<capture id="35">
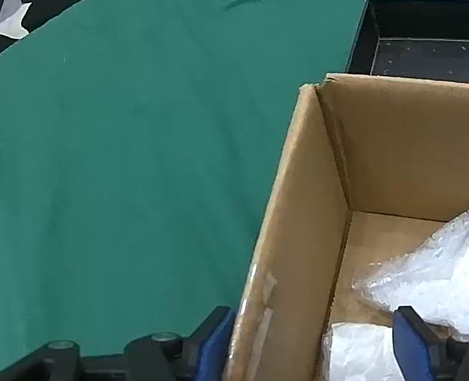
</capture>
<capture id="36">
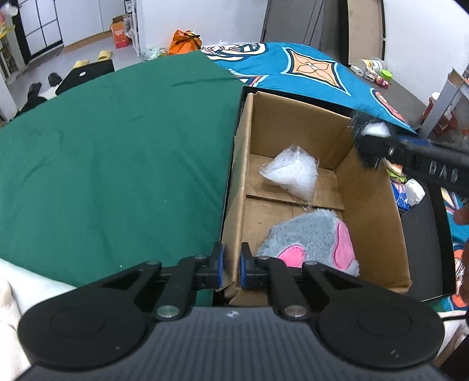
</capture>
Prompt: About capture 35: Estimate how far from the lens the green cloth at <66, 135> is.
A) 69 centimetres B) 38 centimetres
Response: B

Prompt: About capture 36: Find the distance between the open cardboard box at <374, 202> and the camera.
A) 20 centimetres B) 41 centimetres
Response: A

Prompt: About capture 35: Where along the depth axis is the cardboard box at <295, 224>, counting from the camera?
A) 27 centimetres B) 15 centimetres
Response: B

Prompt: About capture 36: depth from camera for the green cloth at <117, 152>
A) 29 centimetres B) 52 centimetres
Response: A

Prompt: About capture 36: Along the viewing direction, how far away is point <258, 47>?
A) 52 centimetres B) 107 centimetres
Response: A

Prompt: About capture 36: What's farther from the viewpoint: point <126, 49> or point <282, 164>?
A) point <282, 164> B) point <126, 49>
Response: B

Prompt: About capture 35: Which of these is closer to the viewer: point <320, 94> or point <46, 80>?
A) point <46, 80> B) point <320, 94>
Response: B

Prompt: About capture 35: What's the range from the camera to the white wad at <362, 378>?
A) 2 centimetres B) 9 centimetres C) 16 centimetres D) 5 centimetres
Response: C

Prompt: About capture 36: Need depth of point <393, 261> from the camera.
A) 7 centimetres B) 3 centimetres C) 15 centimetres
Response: C

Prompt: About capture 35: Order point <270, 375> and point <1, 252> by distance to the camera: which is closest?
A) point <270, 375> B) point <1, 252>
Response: A

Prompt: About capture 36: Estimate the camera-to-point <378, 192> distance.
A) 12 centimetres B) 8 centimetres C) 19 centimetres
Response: C

